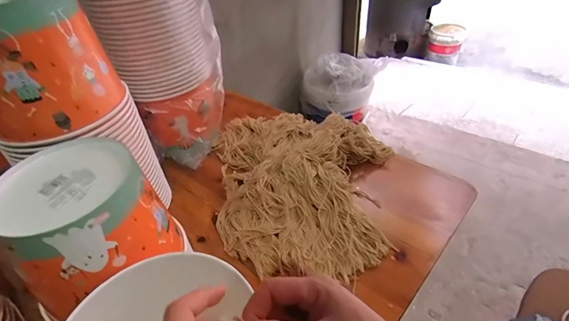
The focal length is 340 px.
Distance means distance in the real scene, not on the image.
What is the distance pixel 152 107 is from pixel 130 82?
5.1cm

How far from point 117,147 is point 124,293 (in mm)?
144

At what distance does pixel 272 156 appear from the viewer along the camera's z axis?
545mm

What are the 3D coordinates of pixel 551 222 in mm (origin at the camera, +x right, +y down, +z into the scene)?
(1032, 240, 1350)

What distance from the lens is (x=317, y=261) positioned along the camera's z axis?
0.42 m

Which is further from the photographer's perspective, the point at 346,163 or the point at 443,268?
the point at 443,268

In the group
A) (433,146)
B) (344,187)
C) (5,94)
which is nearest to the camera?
(5,94)

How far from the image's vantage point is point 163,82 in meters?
0.54

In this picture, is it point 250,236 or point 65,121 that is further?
point 250,236

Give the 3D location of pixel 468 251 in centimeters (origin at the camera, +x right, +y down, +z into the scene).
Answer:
(63.5, 31.5, 118.9)

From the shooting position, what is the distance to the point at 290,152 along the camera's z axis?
54.0 centimetres

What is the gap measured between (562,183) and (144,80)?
5.431 ft

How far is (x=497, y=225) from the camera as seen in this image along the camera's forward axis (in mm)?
1373

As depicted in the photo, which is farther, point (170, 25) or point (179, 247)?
point (170, 25)

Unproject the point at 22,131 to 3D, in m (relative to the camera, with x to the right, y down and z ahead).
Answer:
(-0.282, -0.031, 0.349)

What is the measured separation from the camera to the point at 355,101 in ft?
4.63

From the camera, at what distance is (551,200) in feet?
4.60

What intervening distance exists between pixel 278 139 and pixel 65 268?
0.39 m

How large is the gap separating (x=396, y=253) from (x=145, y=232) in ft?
1.02

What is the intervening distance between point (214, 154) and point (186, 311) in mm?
439

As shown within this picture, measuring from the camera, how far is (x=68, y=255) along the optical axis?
0.27 meters

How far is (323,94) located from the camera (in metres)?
1.45

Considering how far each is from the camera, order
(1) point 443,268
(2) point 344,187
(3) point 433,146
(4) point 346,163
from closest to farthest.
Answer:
1. (2) point 344,187
2. (4) point 346,163
3. (1) point 443,268
4. (3) point 433,146
